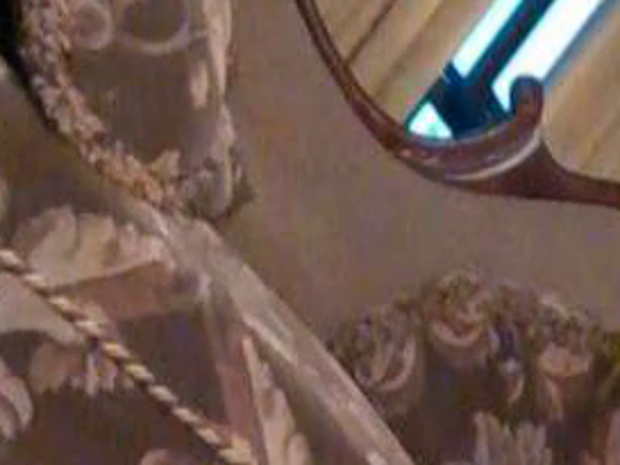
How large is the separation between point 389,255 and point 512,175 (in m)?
0.35

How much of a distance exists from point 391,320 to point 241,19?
1.690 ft

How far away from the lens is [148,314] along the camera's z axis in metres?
0.63

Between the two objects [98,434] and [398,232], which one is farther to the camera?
[398,232]

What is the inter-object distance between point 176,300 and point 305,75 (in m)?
0.89

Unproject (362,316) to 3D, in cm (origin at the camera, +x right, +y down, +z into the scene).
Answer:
(10.2, 12.2, 142.0)

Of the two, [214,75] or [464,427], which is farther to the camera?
[464,427]

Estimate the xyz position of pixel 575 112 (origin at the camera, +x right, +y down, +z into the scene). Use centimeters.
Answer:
(75.5, -25.2, 213.8)

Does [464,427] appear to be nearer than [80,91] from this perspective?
No

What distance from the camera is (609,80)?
84.30 inches

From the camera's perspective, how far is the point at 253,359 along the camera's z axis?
2.259ft

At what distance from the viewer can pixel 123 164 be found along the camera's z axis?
71.3cm

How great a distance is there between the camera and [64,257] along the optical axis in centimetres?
60.5

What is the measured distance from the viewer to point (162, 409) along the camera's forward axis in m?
0.61

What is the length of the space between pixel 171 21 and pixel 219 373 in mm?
279

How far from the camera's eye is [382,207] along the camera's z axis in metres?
1.52

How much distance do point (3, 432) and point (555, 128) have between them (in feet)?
6.06

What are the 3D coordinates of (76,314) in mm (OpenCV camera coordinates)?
(-189, 50, 597)

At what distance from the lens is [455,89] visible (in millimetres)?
2213

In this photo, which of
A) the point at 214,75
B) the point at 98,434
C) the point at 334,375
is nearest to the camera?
the point at 98,434

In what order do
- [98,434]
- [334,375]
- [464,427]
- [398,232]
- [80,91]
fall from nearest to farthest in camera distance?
[98,434] → [80,91] → [334,375] → [464,427] → [398,232]

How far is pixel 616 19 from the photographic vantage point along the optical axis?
2125 millimetres

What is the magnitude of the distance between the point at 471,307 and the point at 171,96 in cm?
74.5
